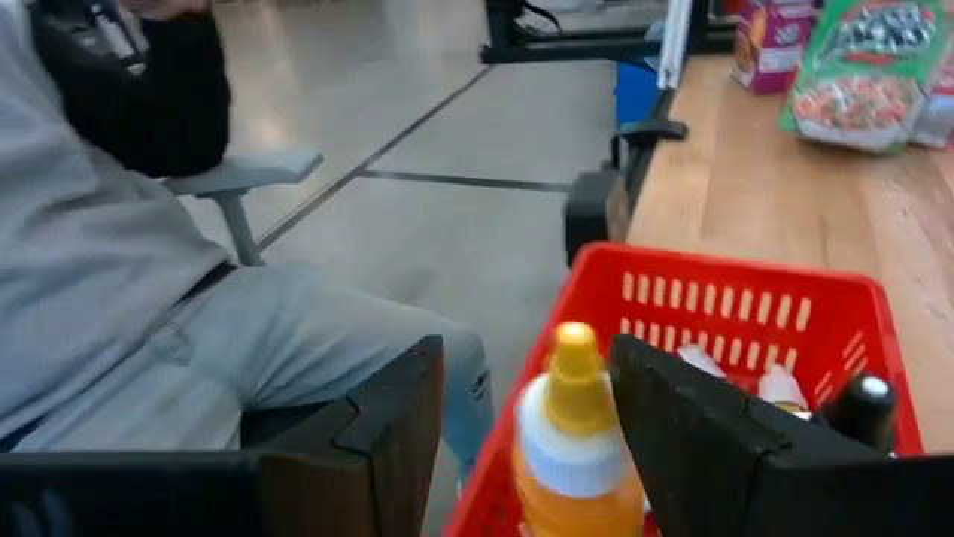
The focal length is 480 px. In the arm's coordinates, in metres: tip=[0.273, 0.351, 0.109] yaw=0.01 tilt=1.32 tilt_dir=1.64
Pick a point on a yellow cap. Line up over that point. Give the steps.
Yellow cap: pixel (574, 425)
Going straight down, the gripper lands at: (532, 381)
Error right in the picture ≈ 0.008 m
Error up in the picture ≈ -0.014 m
Picture right, in the arm's axes = (cos(yaw), sin(yaw)) = (cos(0.01), sin(0.01)) = (1.000, 0.010)
Picture up, in the arm's axes = (-sin(yaw), cos(yaw)) = (-0.010, 1.000)
Move = error right × picture right + error up × picture up = 0.008 × (1.000, 0.010) + (-0.014) × (-0.010, 1.000) = (0.008, -0.014) m
Target = tip + move = (0.273, 0.351) + (0.008, -0.014) = (0.281, 0.337) m
Distance to move = √(0.008² + (-0.014)²) = 0.016 m
Lined up already (within 0.02 m)? 0.016 < 0.02, so yes
